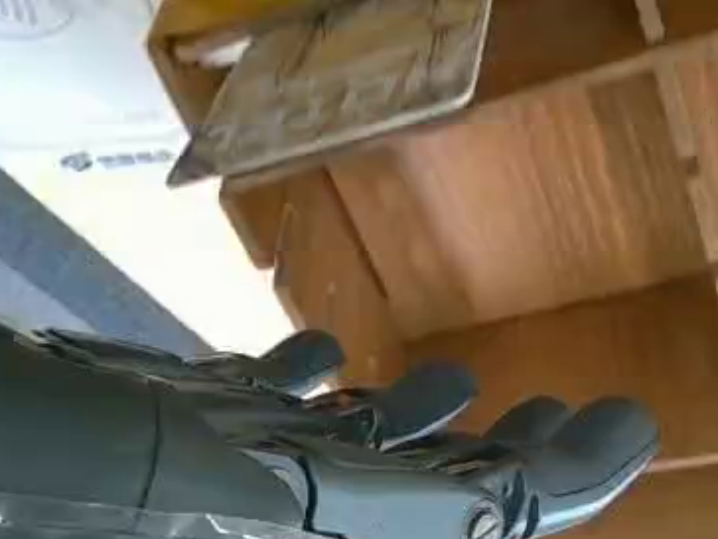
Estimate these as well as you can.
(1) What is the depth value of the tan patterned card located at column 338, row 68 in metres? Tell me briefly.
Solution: Approximately 0.147 metres.
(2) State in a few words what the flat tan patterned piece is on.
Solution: The brown shelving unit
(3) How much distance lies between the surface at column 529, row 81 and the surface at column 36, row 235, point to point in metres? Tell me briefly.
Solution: Around 1.667 metres.
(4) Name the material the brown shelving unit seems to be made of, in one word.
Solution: Wood
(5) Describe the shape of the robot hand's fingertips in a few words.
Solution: Rounded and elongated
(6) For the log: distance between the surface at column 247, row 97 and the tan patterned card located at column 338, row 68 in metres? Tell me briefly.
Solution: Around 0.018 metres, point to point.
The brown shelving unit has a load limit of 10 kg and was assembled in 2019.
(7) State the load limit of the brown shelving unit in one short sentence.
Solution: The shelving unit's load limit is 10 kg.
